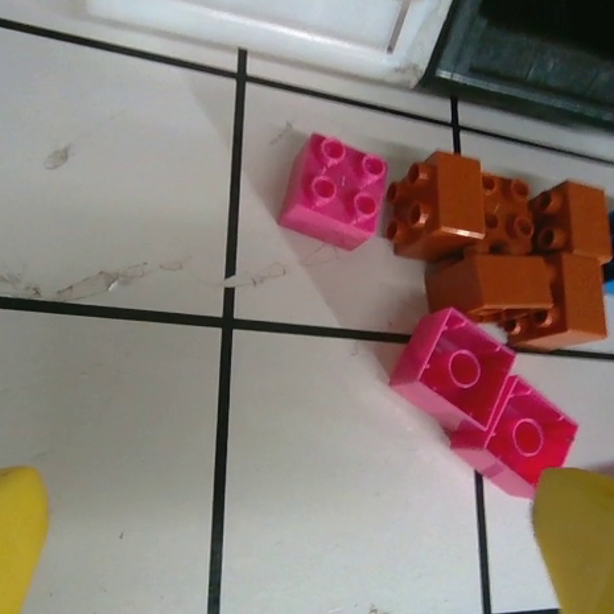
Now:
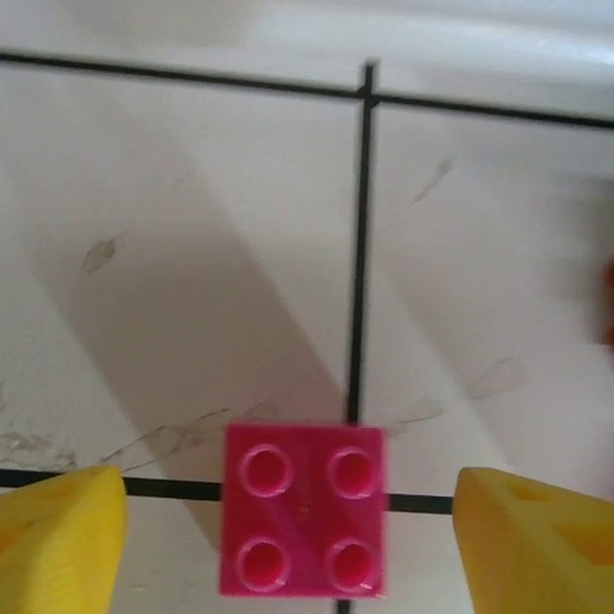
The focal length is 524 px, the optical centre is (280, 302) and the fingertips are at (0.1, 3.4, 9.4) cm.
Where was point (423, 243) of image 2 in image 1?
[275, 168]
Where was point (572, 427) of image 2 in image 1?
[366, 285]
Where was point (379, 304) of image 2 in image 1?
[248, 202]
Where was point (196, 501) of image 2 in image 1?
[125, 320]
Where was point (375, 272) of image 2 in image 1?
[245, 182]
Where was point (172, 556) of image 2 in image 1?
[108, 355]
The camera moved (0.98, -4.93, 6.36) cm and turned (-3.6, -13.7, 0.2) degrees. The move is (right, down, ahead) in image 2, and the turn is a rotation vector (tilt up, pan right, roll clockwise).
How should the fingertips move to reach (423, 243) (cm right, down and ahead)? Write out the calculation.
Same point in image 1: (275, 168)
Lens distortion: small
With the camera's turn undone = (275, 168) rotated by (3.6, 13.7, -0.2) degrees = (403, 128)
Shift in y = 128 - 243 = -115 px
Pixels from centre = 128 - 302 = -174 px
Depth = (focal length * move down - pixels from centre * move ahead) / shift = (524 * (-4.93) - (-174) * 6.36) / (-115) = (-2583.32 - (-1106.64)) / (-115) = -1476.68 / (-115) = 12.8 cm
Right of the camera = (x - centre x) * depth / focal length = (423 - 280) * 12.8 / 524 = 3.5 cm
Down from the camera = (y - centre y) * depth / focal length = (243 - 302) * 12.8 / 524 = -1.4 cm
From the fingertips = (right, down, depth) - fingertips = (3.5, -1.4, 12.8) - (0.1, 3.4, 9.4) = (3.4, -4.8, 3.4) cm
Between the fingers? no
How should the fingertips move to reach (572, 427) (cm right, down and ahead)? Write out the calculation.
Same point in image 1: (366, 285)
Lens distortion: small
With the camera's turn undone = (366, 285) rotated by (3.6, 13.7, -0.2) degrees = (503, 249)
Shift in y = 249 - 427 = -178 px
Pixels from centre = 249 - 302 = -53 px
Depth = (focal length * move down - pixels from centre * move ahead) / shift = (524 * (-4.93) - (-53) * 6.36) / (-178) = (-2583.32 - (-337.08)) / (-178) = -2246.24 / (-178) = 12.6 cm
Right of the camera = (x - centre x) * depth / focal length = (572 - 280) * 12.6 / 524 = 7.0 cm
Down from the camera = (y - centre y) * depth / focal length = (427 - 302) * 12.6 / 524 = 3.0 cm
From the fingertips = (right, down, depth) - fingertips = (7.0, 3.0, 12.6) - (0.1, 3.4, 9.4) = (6.9, -0.4, 3.2) cm
Between the fingers? no
